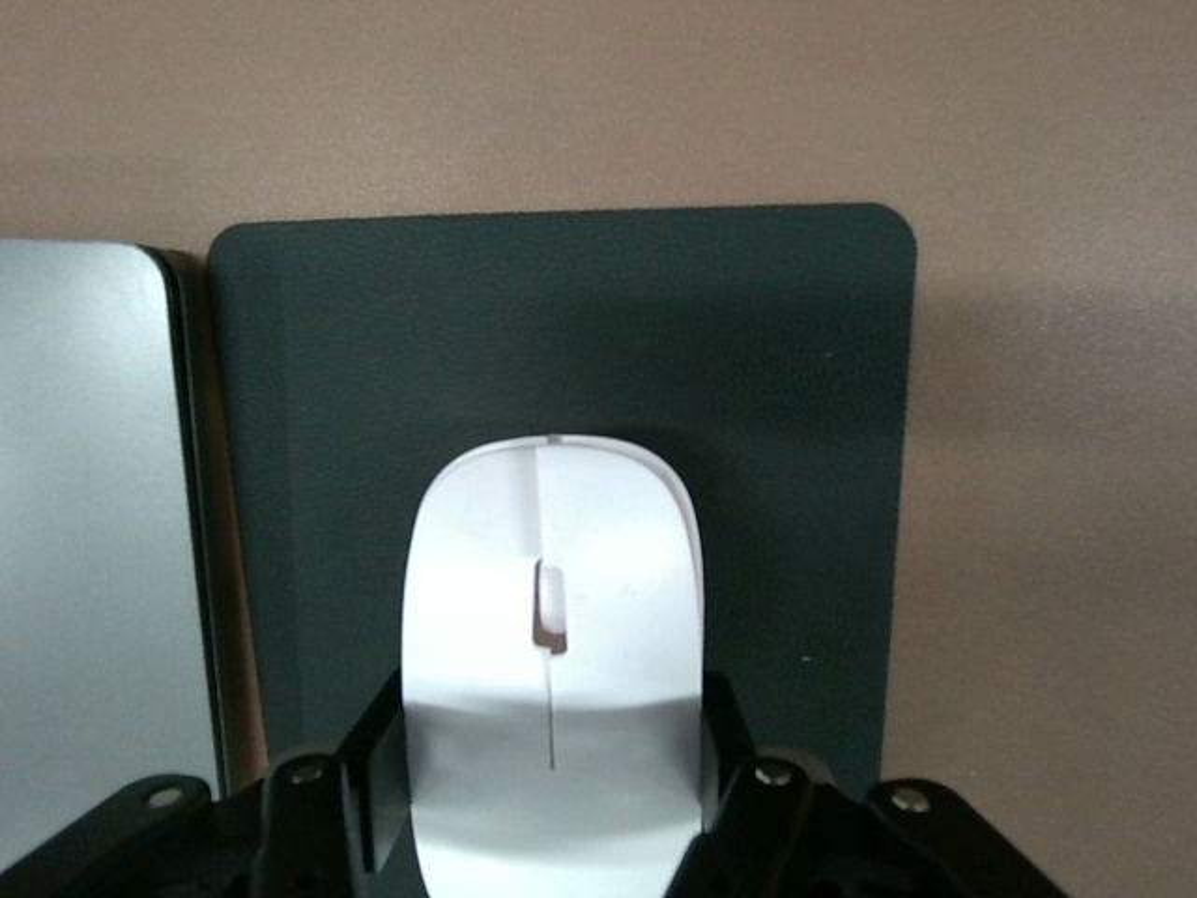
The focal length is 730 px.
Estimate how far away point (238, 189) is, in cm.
16.6
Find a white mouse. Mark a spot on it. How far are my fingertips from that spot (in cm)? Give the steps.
Where the fingertips would meet: at (558, 731), depth ≈ 16.4 cm
White mouse: at (554, 584), depth ≈ 13.4 cm
Forward = object depth - fingertip depth = 13.4 - 16.4 = -3.0 cm
Right of the fingertips ≈ 0.1 cm
Down from the fingertips ≈ -3.9 cm
Distance = sqrt(forward^2 + right^2 + down^2) = sqrt((-3.0)^2 + 0.1^2 + (-3.9)^2) = 4.9 cm
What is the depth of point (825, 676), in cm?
17.9
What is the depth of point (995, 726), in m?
0.179
